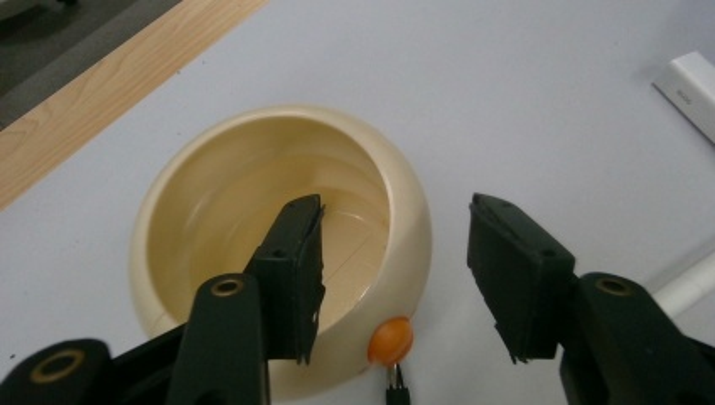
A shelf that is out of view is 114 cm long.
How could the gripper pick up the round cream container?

Pinch it by the rim

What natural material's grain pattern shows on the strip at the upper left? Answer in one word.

Wood

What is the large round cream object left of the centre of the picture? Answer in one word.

Bowl

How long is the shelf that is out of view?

The shelf is 114 cm long.

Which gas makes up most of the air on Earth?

Nitrogen gas

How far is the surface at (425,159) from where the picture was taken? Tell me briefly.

23.0 cm.

